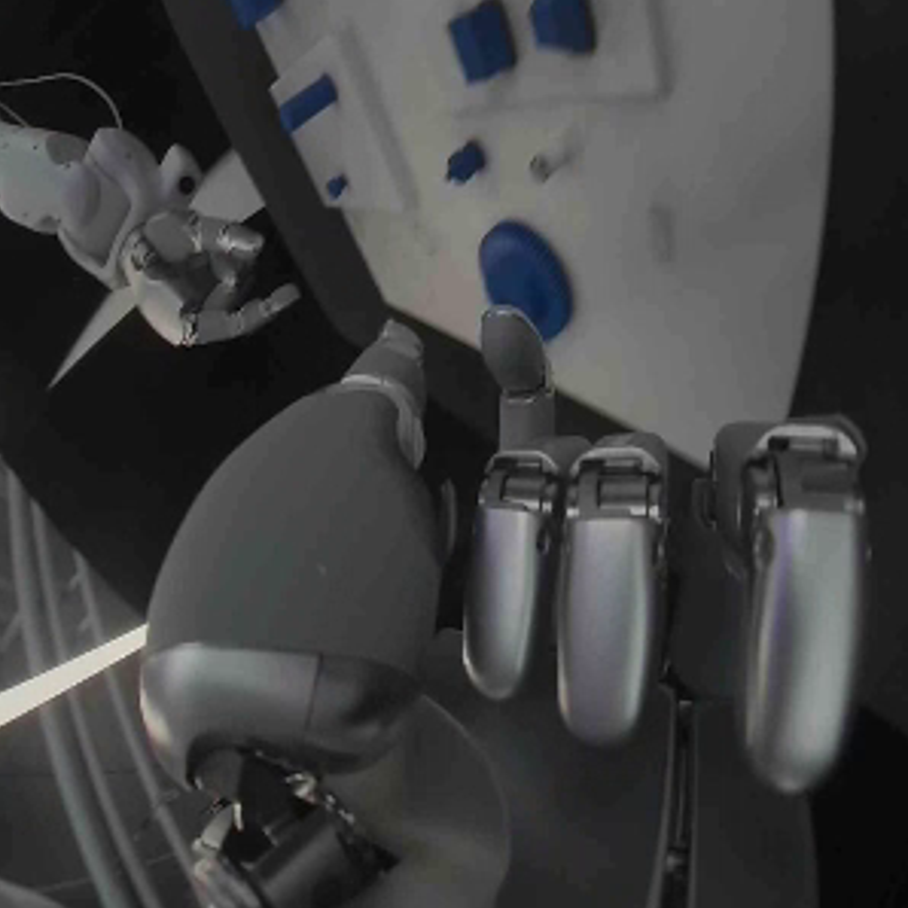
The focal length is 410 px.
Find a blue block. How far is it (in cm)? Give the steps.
Position in the image: (482, 38)
Opposite edges: (473, 10), (494, 73)
Size in pixels = sqrt((494 - 473)^2 + (73 - 10)^2) = 66 px
Real size: about 1.9 cm
Depth = focal length * real size / size in pixels = 410 * 1.9 / 66 = 11.8 cm
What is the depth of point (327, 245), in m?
0.459
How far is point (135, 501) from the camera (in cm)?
116.1
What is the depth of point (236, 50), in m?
0.344
